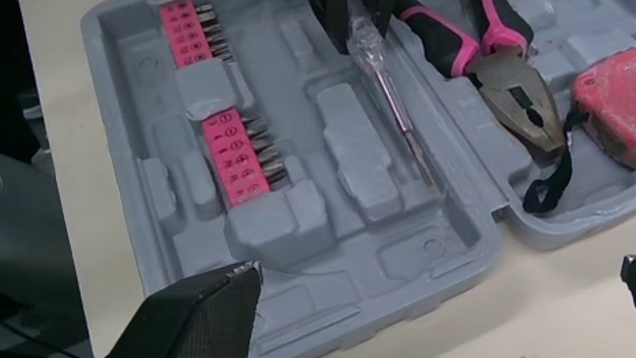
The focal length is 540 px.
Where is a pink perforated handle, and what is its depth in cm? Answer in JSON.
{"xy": [235, 161], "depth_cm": 21.0}
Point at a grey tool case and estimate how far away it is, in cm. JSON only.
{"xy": [359, 245], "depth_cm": 20.3}
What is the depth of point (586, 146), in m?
0.22
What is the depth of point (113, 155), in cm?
21.1
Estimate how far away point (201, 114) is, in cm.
22.0
